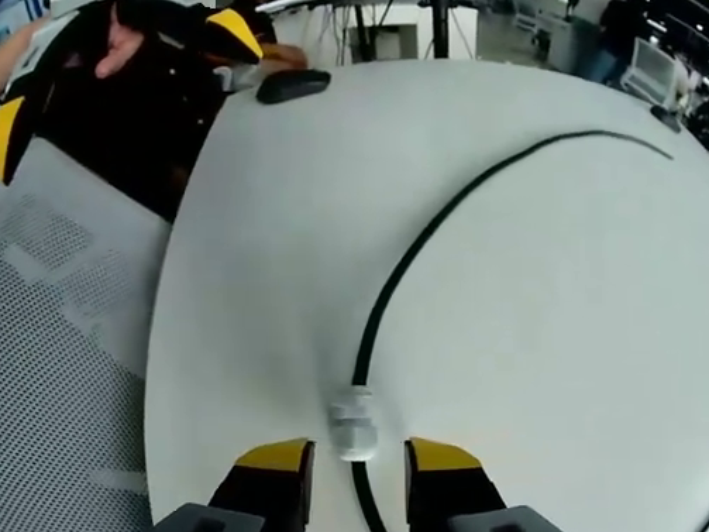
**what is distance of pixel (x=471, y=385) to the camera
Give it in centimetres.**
12.7 cm

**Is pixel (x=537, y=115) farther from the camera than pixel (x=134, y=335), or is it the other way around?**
Pixel (x=537, y=115)

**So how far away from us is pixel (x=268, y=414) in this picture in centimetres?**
12.9 cm

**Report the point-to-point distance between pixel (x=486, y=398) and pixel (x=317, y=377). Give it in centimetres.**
8.4 cm

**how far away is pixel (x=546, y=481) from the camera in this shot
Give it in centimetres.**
9.2 cm

